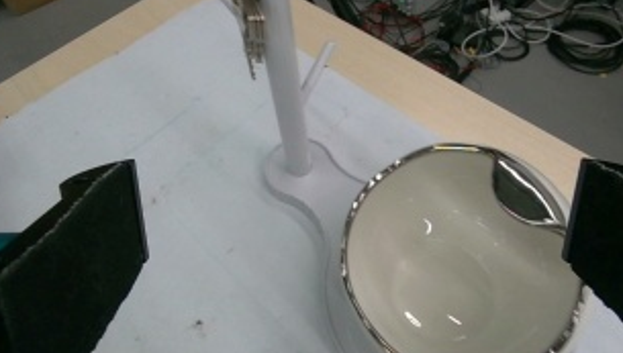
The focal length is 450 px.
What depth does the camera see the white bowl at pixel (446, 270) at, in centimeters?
Approximately 30.7 centimeters

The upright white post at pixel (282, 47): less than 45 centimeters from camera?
Yep

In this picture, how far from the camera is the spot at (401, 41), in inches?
Approximately 55.7 inches

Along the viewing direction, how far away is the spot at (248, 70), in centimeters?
Approximately 45.5 centimeters

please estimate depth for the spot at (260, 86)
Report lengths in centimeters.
Approximately 44.2 centimeters

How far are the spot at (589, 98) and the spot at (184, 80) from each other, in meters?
Approximately 1.229 meters

